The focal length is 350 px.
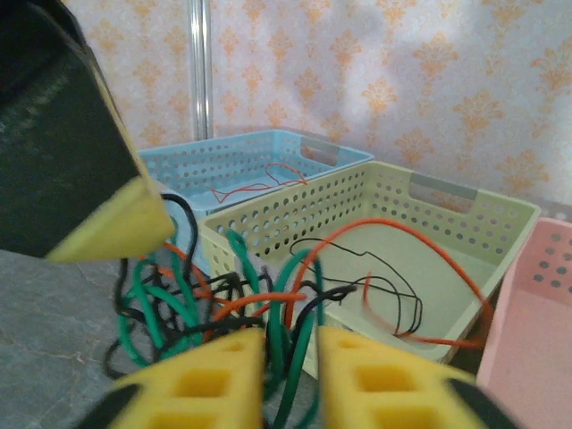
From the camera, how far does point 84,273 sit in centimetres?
35.4

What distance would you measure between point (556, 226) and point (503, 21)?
0.806 ft

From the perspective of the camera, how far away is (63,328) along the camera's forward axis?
286 mm

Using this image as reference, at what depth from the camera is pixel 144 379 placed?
6.7 cm

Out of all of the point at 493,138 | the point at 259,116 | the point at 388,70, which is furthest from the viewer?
the point at 259,116

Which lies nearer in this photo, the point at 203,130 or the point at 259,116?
the point at 259,116

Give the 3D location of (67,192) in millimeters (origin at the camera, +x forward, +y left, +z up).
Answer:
(90, 58, 5)

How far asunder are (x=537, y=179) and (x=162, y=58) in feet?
2.264

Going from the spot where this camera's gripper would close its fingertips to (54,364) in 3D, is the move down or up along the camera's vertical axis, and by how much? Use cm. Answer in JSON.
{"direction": "down", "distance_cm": 7.8}

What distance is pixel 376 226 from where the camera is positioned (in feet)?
1.555

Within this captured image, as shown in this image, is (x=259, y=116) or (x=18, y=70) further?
(x=259, y=116)

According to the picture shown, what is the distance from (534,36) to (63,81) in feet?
1.571

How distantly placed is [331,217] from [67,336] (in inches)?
11.83

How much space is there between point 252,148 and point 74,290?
347 millimetres

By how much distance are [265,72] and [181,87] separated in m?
0.214

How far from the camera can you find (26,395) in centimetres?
23.3

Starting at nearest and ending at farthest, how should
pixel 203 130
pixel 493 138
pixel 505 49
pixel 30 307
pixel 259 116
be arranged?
pixel 30 307 → pixel 505 49 → pixel 493 138 → pixel 259 116 → pixel 203 130

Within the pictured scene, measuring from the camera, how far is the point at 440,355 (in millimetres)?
176

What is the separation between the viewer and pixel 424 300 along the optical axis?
1.113ft

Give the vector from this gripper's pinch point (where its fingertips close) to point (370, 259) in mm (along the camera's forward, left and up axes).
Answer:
(306, -92, -20)

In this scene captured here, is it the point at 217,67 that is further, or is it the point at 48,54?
the point at 217,67

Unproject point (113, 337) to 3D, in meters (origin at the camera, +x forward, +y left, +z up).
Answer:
(0.281, 0.143, -0.102)

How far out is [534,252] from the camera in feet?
1.144

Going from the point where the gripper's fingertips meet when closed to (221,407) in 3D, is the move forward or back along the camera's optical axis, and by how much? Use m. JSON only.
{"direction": "back", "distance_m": 0.035}

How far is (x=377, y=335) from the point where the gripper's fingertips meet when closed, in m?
0.108

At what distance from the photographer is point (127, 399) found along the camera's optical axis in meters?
0.060

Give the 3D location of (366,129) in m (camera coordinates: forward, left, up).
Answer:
(0.559, -0.124, 0.132)
